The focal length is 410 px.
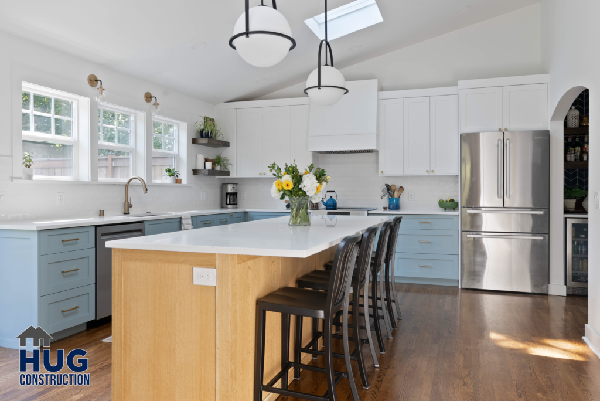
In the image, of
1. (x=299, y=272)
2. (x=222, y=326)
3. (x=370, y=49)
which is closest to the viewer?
(x=222, y=326)

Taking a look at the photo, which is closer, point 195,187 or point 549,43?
point 549,43

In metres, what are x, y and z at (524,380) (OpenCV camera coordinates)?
(1.39, 1.11, 2.55)

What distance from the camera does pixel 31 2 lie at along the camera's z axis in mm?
3074

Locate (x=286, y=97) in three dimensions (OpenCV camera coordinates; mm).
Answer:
(-204, -1600, 6398)

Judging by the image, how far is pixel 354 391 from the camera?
2189 millimetres

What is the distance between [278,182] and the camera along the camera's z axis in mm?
3014

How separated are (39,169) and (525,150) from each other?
16.5 ft

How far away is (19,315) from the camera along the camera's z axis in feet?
9.96

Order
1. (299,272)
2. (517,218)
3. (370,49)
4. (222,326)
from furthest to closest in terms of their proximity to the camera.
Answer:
(370,49) → (517,218) → (299,272) → (222,326)

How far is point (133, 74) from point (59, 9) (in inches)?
55.5

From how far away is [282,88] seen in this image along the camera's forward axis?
21.0 ft

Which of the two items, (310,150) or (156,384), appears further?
(310,150)

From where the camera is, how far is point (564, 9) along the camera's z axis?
159 inches

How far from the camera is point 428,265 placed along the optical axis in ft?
17.0

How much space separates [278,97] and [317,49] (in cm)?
133

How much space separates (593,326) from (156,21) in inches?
173

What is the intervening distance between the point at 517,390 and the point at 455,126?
11.8 ft

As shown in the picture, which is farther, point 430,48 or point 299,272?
point 430,48

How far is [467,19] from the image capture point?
536 cm

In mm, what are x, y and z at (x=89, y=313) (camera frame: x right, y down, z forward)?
(-1734, 931, 3414)

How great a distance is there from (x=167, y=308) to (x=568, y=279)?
4.61 m

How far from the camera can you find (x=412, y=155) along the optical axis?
17.9ft
